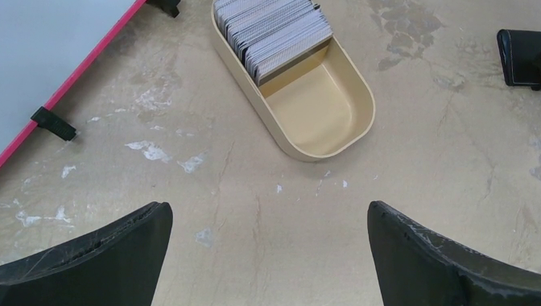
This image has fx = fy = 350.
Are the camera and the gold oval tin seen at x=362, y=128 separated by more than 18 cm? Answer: Yes.
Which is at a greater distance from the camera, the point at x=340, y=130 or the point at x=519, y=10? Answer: The point at x=519, y=10.
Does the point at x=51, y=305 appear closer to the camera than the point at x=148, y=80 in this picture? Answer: Yes.
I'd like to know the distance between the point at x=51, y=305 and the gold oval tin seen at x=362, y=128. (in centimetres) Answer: 30.7 cm.
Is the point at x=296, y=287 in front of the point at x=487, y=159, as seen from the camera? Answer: Yes.
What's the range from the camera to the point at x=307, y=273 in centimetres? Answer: 33.8 cm.
